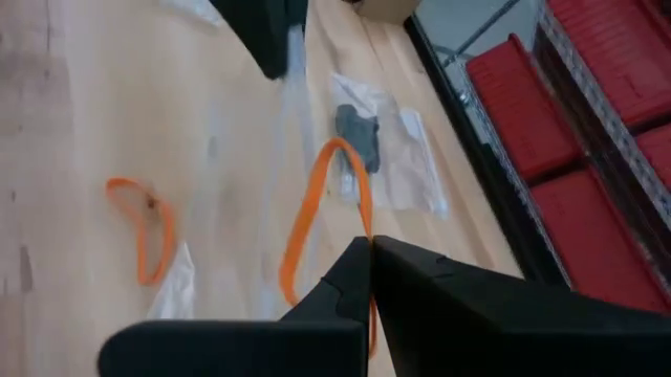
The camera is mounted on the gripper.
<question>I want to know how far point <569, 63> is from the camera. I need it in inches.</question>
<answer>43.6 inches.</answer>
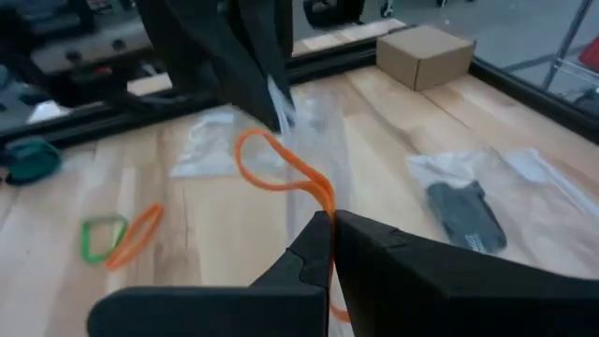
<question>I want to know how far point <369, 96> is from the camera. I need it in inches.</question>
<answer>18.4 inches.</answer>
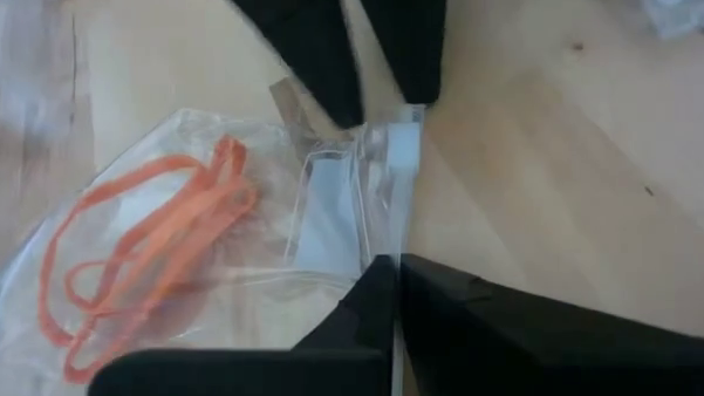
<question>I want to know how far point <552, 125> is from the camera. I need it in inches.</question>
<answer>4.6 inches.</answer>
